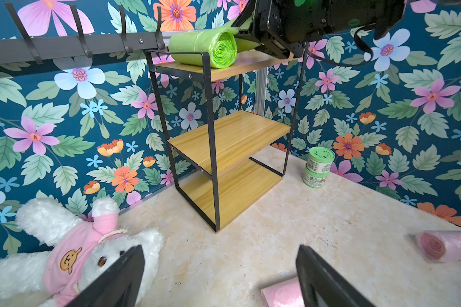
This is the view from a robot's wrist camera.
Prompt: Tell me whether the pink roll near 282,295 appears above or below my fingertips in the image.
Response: In the image, the pink roll near 282,295 is below the fingertips.

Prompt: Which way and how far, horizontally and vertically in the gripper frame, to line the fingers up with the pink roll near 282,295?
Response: Shift 10.0 cm right and 24.0 cm down.

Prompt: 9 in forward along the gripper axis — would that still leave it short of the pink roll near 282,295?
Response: No.

